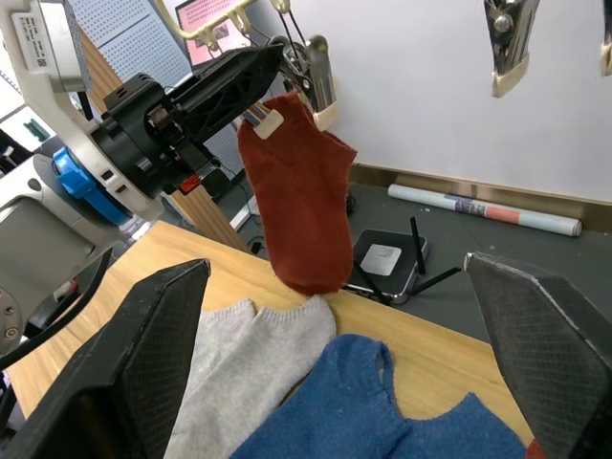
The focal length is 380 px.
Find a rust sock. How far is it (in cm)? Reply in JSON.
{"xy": [296, 167], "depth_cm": 29.4}
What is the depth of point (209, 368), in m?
0.359
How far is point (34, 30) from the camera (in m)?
0.154
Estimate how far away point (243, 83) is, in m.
0.197
